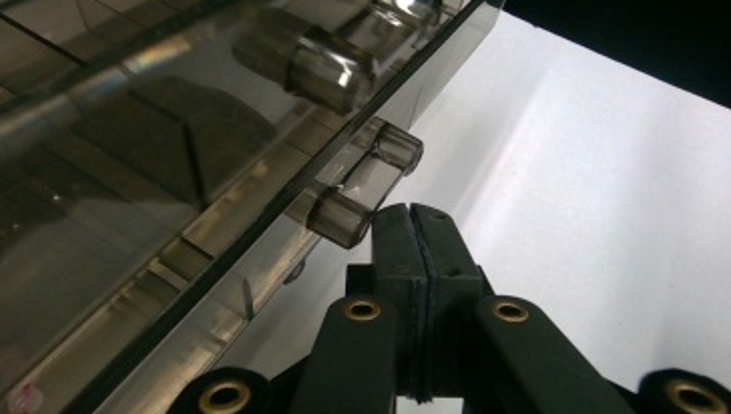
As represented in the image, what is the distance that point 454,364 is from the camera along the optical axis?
0.250 feet

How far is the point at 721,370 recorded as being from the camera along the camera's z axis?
14.4 centimetres

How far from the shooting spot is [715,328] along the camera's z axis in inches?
6.04

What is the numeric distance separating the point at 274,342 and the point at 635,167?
176 millimetres

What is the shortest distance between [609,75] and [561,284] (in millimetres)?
141

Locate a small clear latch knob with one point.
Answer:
[340,218]

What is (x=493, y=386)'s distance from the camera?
0.202ft

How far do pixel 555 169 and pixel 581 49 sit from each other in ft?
0.334

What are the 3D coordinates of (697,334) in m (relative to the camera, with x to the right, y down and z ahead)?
(0.117, 0.045, 0.151)

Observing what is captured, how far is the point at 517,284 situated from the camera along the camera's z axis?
150 millimetres

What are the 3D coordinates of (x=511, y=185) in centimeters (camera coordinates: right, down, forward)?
(5.9, -0.8, 17.6)

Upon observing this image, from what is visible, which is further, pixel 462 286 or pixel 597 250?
pixel 597 250

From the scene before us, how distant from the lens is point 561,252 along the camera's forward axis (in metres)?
0.161

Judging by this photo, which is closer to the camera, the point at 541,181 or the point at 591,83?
the point at 541,181

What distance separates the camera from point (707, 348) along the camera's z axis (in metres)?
0.148

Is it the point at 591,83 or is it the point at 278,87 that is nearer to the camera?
the point at 278,87

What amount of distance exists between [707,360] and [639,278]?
0.033 metres

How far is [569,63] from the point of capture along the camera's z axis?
0.234 meters
